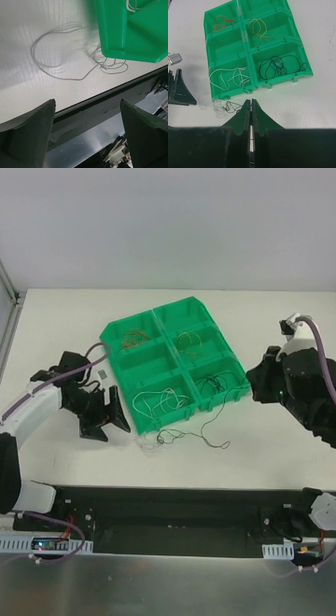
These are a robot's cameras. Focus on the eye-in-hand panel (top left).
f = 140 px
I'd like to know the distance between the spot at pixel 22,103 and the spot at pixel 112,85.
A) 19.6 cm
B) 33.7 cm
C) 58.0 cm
A) 19.6 cm
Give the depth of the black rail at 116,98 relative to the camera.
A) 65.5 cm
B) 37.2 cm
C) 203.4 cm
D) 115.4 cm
B) 37.2 cm
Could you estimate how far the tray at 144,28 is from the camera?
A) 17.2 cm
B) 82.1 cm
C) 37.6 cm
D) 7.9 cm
A) 17.2 cm
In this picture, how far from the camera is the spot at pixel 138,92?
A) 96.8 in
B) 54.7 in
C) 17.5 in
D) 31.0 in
C) 17.5 in
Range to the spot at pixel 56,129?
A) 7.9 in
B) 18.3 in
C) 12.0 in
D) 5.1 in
C) 12.0 in
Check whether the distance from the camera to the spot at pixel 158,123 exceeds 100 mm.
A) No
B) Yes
A) No
